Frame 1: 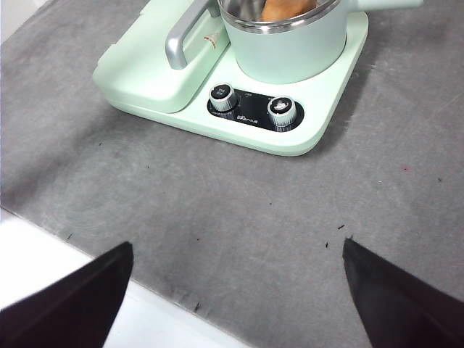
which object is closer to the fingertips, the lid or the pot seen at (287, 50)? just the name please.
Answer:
pot
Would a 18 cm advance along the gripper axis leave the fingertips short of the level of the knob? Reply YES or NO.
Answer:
YES
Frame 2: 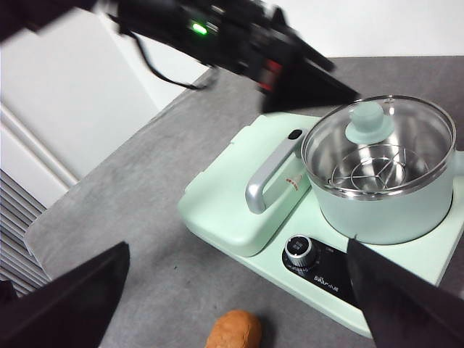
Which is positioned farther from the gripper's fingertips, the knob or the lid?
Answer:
lid
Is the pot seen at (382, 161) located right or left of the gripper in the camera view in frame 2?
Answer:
right
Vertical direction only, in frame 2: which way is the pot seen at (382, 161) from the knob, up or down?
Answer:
up
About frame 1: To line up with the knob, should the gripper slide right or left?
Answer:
left
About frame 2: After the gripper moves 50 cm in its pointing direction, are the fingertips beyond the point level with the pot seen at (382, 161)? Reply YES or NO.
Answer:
YES
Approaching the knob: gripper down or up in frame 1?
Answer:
up
